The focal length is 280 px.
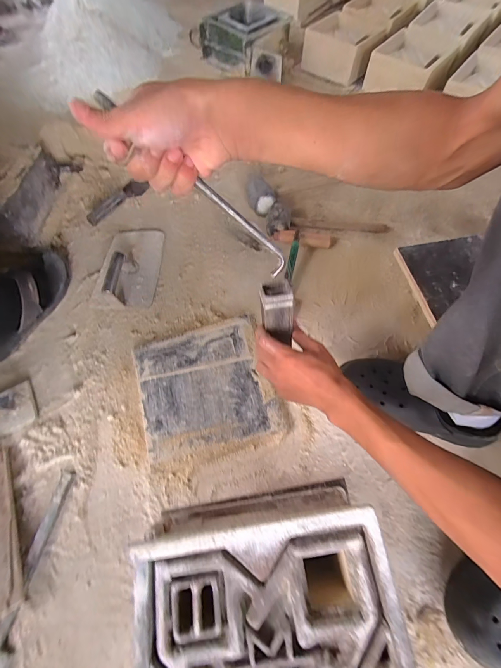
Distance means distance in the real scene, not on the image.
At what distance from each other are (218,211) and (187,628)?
76.1 centimetres

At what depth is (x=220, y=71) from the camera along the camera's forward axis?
1.027 meters

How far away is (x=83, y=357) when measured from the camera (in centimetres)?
59.8

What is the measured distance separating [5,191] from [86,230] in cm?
16.9

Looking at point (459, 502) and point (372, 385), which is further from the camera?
point (372, 385)

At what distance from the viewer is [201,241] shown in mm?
716

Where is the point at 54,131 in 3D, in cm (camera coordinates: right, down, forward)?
(-53.2, -55.0, 76.4)

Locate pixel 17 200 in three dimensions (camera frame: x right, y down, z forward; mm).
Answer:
(-552, -315, 667)

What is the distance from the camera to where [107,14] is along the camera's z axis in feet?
3.157

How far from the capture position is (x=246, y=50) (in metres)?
0.925

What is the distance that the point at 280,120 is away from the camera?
0.799 ft

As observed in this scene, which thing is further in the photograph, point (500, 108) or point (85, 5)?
point (85, 5)

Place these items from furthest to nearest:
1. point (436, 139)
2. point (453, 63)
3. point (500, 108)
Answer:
1. point (453, 63)
2. point (436, 139)
3. point (500, 108)

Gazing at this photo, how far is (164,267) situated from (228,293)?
17.5 cm

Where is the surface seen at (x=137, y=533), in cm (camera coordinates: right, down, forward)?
(-19.0, 33.5, 47.3)

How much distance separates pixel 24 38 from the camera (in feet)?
3.855

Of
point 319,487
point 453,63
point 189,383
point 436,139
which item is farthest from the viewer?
point 453,63

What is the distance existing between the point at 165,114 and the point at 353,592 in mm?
435

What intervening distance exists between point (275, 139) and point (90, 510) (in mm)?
613

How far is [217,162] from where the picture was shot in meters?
0.257

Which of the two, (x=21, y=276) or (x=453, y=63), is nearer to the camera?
(x=21, y=276)

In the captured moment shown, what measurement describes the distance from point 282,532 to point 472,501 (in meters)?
0.167

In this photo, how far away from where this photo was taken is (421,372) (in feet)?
1.231
